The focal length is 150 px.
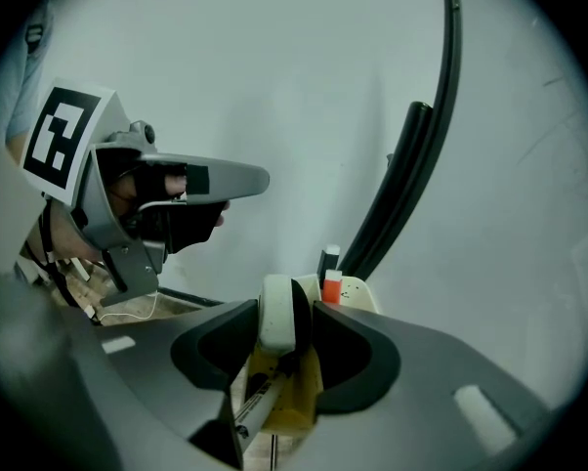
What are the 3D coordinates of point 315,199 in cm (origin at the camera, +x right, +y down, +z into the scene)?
(7.9, -12.8, 51.6)

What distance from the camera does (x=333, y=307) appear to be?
0.086m

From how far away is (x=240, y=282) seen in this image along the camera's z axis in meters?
0.755

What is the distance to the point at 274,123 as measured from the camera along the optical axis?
37.6cm

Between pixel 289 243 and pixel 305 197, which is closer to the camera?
pixel 305 197

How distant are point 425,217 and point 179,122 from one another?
2.132 feet

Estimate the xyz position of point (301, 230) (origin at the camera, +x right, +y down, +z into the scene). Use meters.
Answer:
(0.029, -0.021, 0.584)

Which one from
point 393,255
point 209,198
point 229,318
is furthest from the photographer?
point 393,255

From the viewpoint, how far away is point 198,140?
382mm

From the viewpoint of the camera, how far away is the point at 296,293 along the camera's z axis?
0.102 m

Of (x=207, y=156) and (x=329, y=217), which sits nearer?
(x=207, y=156)

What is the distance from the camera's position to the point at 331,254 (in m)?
0.122

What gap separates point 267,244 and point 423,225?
571 millimetres

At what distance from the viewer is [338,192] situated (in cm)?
50.0

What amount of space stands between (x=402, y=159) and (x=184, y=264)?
0.922 m

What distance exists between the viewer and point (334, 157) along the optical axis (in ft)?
1.430

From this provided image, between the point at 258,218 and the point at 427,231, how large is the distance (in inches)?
20.61
